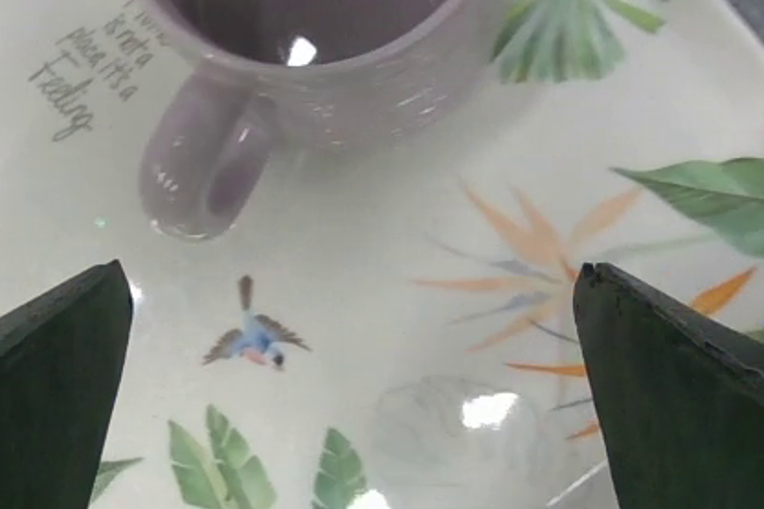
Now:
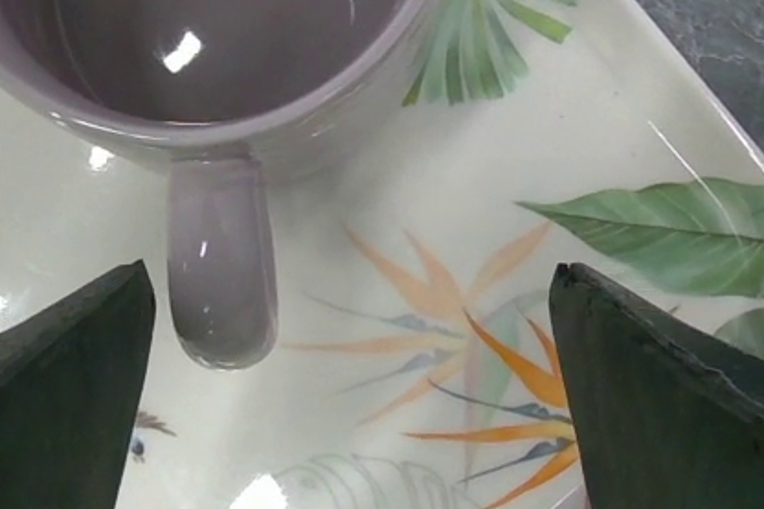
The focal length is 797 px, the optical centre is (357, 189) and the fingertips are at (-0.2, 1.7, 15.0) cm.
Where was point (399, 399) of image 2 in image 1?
[501, 333]
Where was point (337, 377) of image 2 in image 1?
[448, 310]
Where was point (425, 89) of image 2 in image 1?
[534, 69]
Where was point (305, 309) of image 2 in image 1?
[422, 249]
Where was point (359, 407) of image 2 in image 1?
[466, 337]
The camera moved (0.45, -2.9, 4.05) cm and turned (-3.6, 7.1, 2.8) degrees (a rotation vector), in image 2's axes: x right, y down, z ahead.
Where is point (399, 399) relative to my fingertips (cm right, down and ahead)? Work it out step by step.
Match in image 1: (501, 333)
Lens distortion: small
With the camera's turn undone = (501, 333) rotated by (3.6, -7.1, -2.8) degrees = (405, 275)
Shift in y = 275 − 399 = -124 px
Pixels from centre = 275 − 189 = 86 px
Depth = (focal length × move down − pixels from centre × move ahead) / shift = (797 × (-2.9) − 86 × 4.05) / (-124) = (-2311.3 − 348.3) / (-124) = -2659.6 / (-124) = 21.4 cm
Right of the camera = (x − centre x) × depth / focal length = (399 − 357) × 21.4 / 797 = 1.1 cm
Down from the camera = (y − centre y) × depth / focal length = (399 − 189) × 21.4 / 797 = 5.6 cm
Offset = (right, down, depth) − fingertips = (1.1, 5.6, 21.4) − (-0.2, 1.7, 15.0) = (1.3, 3.9, 6.4) cm
If I closed now, would that point be between the fingertips? no
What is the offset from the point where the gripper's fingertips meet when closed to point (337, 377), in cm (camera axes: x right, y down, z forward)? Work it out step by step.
Match in image 1: (448, 310)
Lens distortion: small
With the camera's turn undone = (448, 310) rotated by (3.6, -7.1, -2.8) degrees = (353, 256)
Shift in y = 256 − 377 = -121 px
Pixels from centre = 256 − 189 = 67 px
Depth = (focal length × move down − pixels from centre × move ahead) / shift = (797 × (-2.9) − 67 × 4.05) / (-121) = (-2311.3 − 271.35) / (-121) = -2582.65 / (-121) = 21.3 cm
Right of the camera = (x − centre x) × depth / focal length = (337 − 357) × 21.3 / 797 = -0.5 cm
Down from the camera = (y − centre y) × depth / focal length = (377 − 189) × 21.3 / 797 = 5.0 cm
Offset = (right, down, depth) − fingertips = (-0.5, 5.0, 21.3) − (-0.2, 1.7, 15.0) = (-0.3, 3.3, 6.3) cm
If I closed now, would that point be between the fingertips? no
